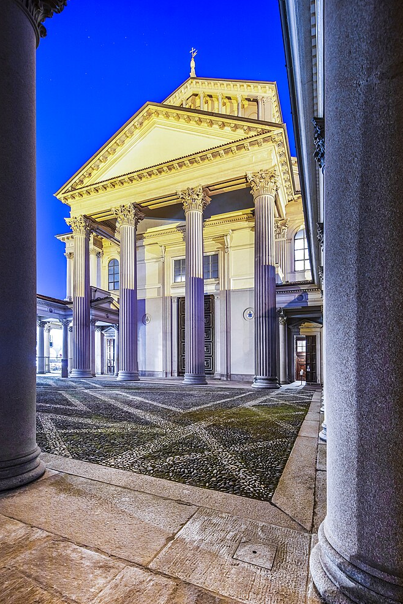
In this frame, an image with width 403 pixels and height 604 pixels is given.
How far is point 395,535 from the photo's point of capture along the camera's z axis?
3.74 feet

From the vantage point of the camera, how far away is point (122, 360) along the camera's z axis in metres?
14.6

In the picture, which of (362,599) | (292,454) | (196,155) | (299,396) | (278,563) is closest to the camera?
(362,599)

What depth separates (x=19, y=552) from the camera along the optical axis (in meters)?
1.59

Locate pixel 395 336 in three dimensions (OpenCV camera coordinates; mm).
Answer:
(693, 123, 1171)

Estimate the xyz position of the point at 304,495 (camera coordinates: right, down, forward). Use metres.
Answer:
(0.71, 1.35, 2.27)

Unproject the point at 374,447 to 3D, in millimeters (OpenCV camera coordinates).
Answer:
(631, 530, 1195)

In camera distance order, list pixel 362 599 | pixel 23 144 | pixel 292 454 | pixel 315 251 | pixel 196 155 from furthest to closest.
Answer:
pixel 196 155 > pixel 315 251 > pixel 292 454 > pixel 23 144 > pixel 362 599

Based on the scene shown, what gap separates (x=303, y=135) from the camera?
17.6ft

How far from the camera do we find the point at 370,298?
1.23 m

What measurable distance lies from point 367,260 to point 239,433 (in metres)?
3.51

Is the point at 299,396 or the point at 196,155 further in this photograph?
the point at 196,155

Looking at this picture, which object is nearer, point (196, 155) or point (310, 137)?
point (310, 137)

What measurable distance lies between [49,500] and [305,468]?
2012 millimetres

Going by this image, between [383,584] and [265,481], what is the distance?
4.91ft

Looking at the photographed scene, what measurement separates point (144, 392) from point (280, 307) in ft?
28.3

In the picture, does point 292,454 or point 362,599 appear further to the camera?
point 292,454

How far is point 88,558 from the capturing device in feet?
5.07

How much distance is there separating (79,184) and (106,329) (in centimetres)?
929

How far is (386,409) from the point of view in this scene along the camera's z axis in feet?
3.86

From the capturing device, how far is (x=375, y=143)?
49.4 inches

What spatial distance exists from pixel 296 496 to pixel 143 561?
3.94 feet

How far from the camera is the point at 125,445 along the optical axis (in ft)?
11.7
